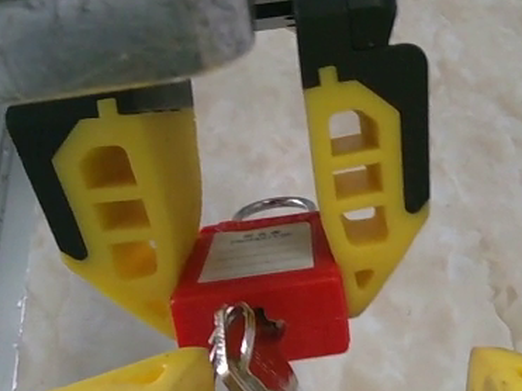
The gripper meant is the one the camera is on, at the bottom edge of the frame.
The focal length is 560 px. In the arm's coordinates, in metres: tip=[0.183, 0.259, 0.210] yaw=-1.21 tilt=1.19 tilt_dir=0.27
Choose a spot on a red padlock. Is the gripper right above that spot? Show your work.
Red padlock: at (297, 317)
Going straight down, the gripper lands: below the image
Error right in the image ≈ -0.005 m
Error up in the image ≈ 0.022 m
Image right, in the arm's axes = (cos(yaw), sin(yaw)) = (cos(-1.21), sin(-1.21)) = (0.353, -0.936)
Image up, in the arm's axes = (-sin(yaw), cos(yaw)) = (0.936, 0.353)
Move = error right * image right + error up * image up = -0.005 * (0.353, -0.936) + 0.022 * (0.936, 0.353) = (0.019, 0.012) m
Goal = tip + move = (0.183, 0.259) + (0.019, 0.012) = (0.202, 0.271) m
Length of the move = sqrt(0.019^2 + 0.012^2) = 0.022 m
Lined up (within 0.02 m)? 0.022 >= 0.02, so no
